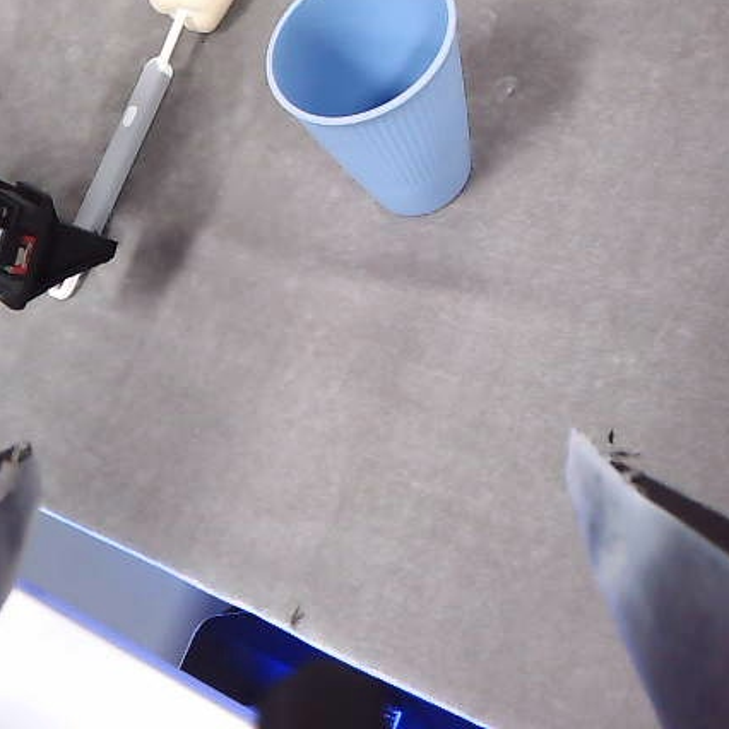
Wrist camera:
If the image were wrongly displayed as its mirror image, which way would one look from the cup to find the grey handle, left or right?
right
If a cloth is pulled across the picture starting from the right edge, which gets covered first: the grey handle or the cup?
the cup
